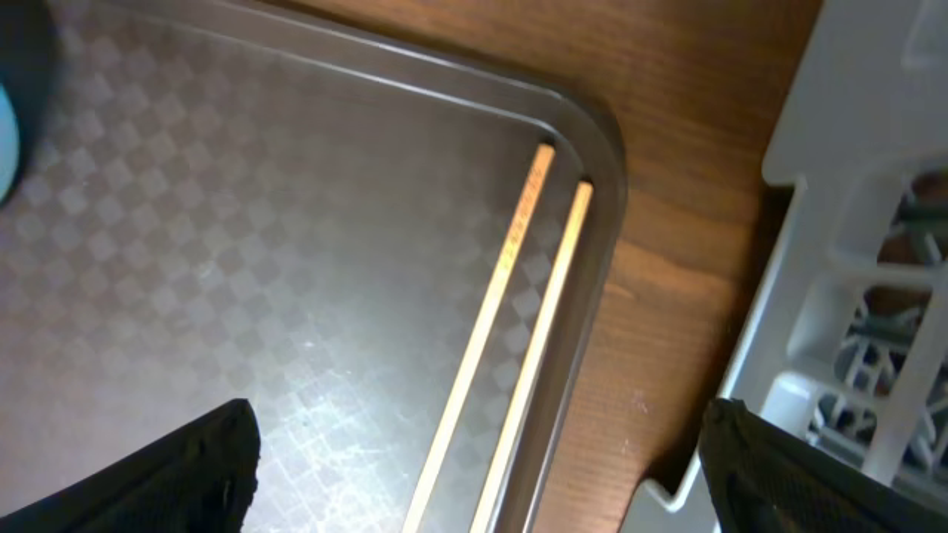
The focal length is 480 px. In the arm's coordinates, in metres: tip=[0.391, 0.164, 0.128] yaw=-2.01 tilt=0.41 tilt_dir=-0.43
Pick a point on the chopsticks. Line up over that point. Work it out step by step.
Chopsticks: at (491, 307)
Where the gripper would land: (471, 331)
Offset right in the image ≈ 0.010 m
Offset up in the image ≈ 0.011 m
Image right, in the arm's axes = (cos(yaw), sin(yaw)) = (cos(-2.01), sin(-2.01)) = (-0.425, -0.905)
Image up, in the arm's axes = (-sin(yaw), cos(yaw)) = (0.905, -0.425)
Move = offset right × image right + offset up × image up = 0.010 × (-0.425, -0.905) + 0.011 × (0.905, -0.425) = (0.006, -0.014) m
New position = tip + move = (0.391, 0.164) + (0.006, -0.014) = (0.397, 0.150) m
Distance to move = √(0.006² + (-0.014)²) = 0.015 m
Lined up to begin with (within 0.02 m)? 0.015 < 0.02, so yes
